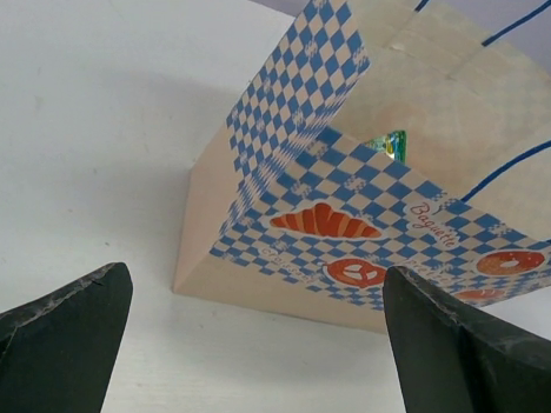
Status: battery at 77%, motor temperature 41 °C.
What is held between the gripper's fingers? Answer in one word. Nothing
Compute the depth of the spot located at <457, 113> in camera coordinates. About 17.5 inches from the camera.
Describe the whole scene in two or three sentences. An open beige container with a blue checkered pattern and pictures of baked goods stands on a pale surface. Blue cords show near its top, and something small and green is inside. Two dark gripper fingers reach in from the bottom of the view.
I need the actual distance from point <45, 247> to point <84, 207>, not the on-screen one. roughly 2.2 inches
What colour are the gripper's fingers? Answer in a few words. Black
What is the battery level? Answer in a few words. 77%
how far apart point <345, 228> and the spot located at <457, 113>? Roughly 7.8 inches.
